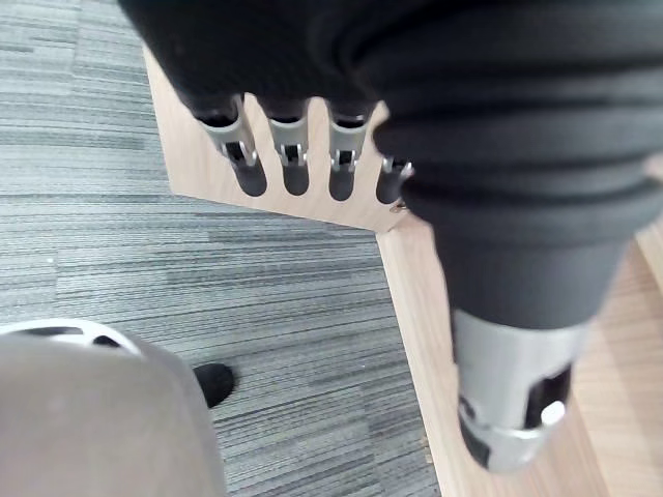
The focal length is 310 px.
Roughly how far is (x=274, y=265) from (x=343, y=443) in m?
0.342

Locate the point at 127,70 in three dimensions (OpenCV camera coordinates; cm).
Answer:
(-44.0, -38.3, 64.7)

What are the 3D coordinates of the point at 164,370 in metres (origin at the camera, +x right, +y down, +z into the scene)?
(-0.074, 0.048, 0.131)

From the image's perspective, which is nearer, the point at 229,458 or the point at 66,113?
the point at 229,458

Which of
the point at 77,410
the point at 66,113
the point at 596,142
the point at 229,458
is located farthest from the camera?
the point at 66,113

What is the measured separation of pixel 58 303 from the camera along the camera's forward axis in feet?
1.544

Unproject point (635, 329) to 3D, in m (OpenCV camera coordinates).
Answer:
(0.309, 0.077, 0.327)

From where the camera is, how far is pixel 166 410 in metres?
0.117

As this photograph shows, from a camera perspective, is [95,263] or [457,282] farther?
[95,263]

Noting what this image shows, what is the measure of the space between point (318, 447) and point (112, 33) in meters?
0.927

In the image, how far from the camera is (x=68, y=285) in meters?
0.484

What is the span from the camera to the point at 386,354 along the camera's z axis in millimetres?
630

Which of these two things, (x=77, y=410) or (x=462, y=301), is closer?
(x=462, y=301)

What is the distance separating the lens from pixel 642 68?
0.104ft

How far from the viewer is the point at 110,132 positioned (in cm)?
59.0

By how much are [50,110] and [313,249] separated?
0.542 meters

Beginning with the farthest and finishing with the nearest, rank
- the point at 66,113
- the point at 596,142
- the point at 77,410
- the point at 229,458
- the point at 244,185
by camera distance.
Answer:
the point at 66,113 → the point at 229,458 → the point at 244,185 → the point at 77,410 → the point at 596,142

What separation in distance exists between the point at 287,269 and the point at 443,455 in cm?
44.9

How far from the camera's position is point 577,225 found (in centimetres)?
3.8

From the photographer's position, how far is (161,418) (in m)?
0.112

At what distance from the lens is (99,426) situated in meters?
0.093

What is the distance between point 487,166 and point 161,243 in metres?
0.610

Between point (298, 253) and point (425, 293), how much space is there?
0.272m
